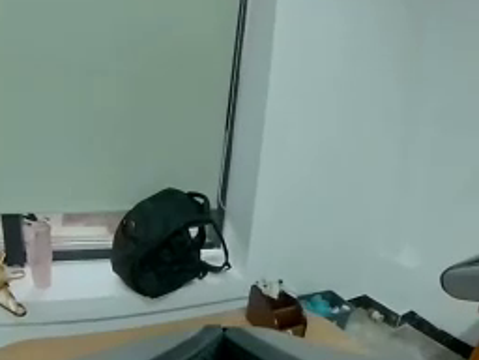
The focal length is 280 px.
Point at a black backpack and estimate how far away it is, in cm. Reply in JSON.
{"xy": [161, 235], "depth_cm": 89.8}
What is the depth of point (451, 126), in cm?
124.8
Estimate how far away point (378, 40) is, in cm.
121.1
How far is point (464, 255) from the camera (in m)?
1.199
